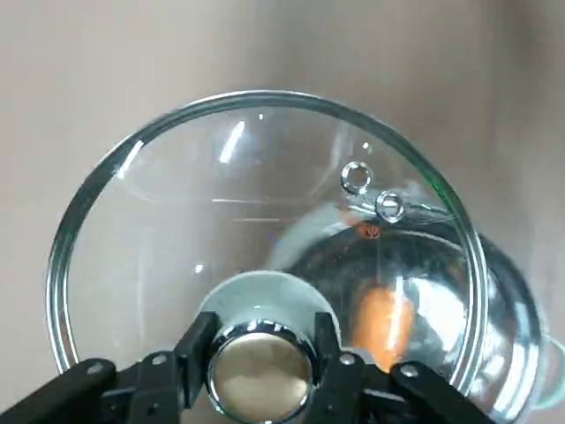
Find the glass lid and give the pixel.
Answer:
(264, 213)

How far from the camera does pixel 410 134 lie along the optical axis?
0.38 m

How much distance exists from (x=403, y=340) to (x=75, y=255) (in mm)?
191

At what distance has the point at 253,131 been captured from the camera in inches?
7.46

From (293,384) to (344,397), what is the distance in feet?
0.14

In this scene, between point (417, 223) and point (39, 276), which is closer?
point (417, 223)

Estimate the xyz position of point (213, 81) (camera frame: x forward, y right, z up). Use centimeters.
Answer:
(37.5, -7.8, 14.9)

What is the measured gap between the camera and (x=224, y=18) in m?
0.37

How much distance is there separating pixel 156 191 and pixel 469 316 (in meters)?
0.18

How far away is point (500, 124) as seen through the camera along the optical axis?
1.235 ft

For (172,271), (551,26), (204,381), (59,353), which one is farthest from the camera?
(551,26)

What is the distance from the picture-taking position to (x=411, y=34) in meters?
0.37

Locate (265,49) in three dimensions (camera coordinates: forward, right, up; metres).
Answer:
(0.371, -0.020, 0.182)

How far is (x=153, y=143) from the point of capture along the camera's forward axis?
17.9cm

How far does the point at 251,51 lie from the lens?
37.1cm

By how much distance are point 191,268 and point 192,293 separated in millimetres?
18

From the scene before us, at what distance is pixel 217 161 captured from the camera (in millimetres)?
200

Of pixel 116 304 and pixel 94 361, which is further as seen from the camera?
pixel 116 304
